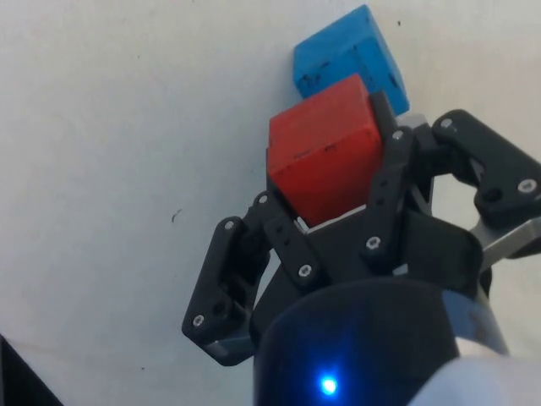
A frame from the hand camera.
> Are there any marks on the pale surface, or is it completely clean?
It has a few small dark marks and specks on it.
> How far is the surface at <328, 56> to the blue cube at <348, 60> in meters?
0.012 metres
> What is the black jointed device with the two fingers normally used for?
It is a robot gripper, normally used for grasping and moving objects.
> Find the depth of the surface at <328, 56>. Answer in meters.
0.281 metres
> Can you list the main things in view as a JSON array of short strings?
["red block", "blue block", "black robot gripper", "blue light", "pale surface"]
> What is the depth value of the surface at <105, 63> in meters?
0.336 metres
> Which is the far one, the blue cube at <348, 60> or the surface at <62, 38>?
The surface at <62, 38>
